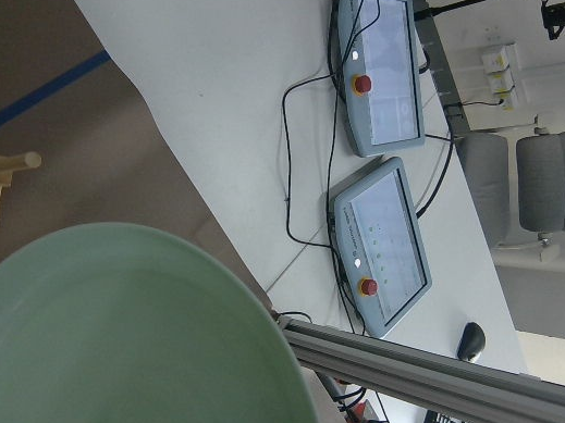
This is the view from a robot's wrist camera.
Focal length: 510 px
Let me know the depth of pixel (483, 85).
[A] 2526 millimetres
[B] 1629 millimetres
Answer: A
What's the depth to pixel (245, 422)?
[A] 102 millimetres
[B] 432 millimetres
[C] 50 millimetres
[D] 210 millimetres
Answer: D
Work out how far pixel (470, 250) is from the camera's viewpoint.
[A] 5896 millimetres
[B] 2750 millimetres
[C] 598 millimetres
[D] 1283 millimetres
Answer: D
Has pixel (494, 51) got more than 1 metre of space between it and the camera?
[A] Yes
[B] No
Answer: A
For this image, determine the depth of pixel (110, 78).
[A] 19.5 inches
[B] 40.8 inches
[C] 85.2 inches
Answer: A
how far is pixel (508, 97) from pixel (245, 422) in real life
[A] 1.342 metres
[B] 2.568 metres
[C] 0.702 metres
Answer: B
